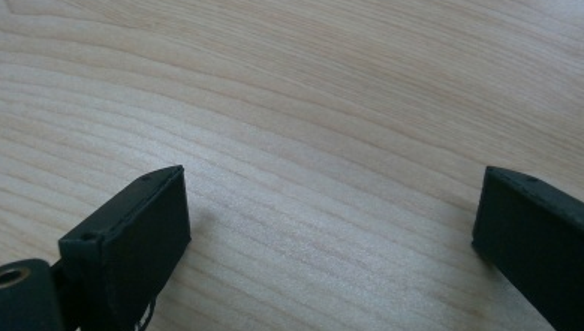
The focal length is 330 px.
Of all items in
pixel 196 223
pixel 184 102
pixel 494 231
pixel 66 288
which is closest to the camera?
pixel 66 288

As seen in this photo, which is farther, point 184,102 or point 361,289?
point 184,102

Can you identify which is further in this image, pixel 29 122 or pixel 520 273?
pixel 29 122

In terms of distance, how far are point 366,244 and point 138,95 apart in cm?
10.1

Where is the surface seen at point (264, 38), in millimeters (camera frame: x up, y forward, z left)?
(54, 138, 12)

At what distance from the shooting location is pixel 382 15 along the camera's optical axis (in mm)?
142

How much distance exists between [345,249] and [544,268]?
0.160 feet

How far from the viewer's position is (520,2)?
5.67 inches

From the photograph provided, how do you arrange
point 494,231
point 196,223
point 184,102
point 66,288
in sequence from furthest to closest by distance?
1. point 184,102
2. point 196,223
3. point 494,231
4. point 66,288

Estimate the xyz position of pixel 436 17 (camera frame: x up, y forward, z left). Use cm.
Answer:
(6.6, 14.1, -6.4)

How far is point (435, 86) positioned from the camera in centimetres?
12.4

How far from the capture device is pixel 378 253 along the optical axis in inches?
3.83

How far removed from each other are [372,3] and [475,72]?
0.056 meters

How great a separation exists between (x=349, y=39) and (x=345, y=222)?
8.0 cm

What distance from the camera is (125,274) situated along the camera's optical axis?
61mm

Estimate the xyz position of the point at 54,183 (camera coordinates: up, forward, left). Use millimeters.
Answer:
(-6, 111, 80)

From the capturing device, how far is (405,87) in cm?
12.4

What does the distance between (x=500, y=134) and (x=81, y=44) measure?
172 millimetres

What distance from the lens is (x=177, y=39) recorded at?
0.456 ft

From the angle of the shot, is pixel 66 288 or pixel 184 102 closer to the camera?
pixel 66 288

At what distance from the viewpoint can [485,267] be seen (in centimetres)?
9.5

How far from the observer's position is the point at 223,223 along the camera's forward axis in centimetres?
10.3
